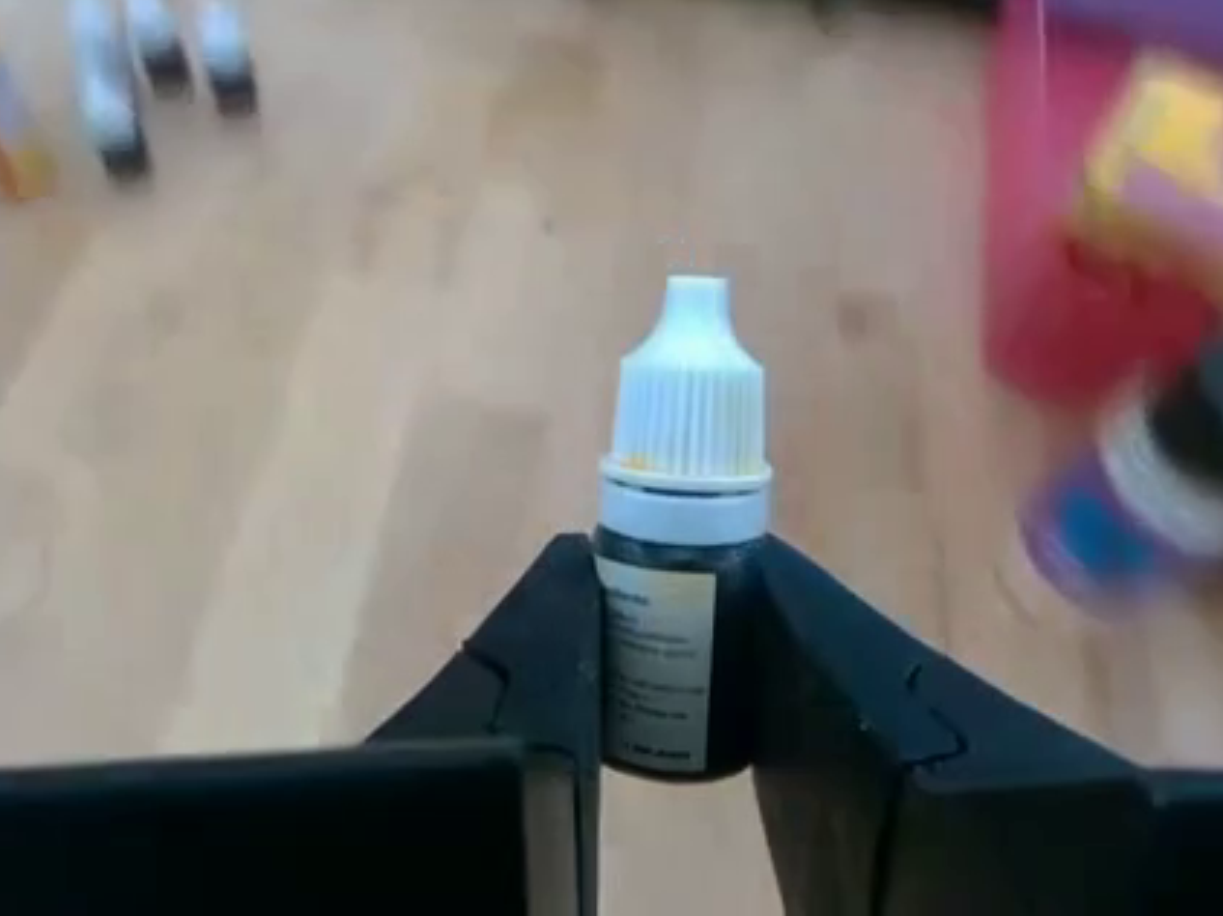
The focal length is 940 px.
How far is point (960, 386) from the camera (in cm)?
36.2
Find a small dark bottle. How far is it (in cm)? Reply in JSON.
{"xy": [685, 476], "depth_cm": 8.8}
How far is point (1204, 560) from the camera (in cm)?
25.8
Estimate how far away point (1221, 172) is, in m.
0.268
